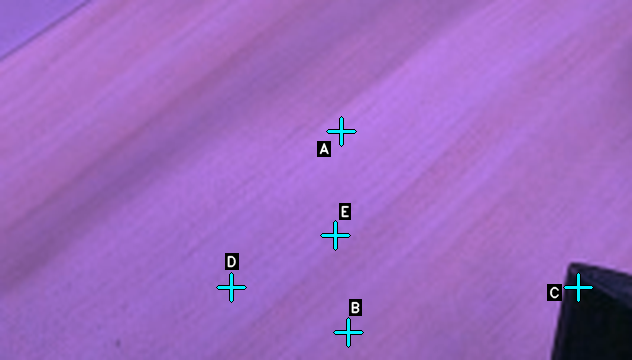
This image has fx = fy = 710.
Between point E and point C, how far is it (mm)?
~54mm
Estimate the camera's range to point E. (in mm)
~138mm
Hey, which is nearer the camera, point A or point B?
point B
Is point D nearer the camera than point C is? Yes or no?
no
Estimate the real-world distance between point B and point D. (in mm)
~23mm
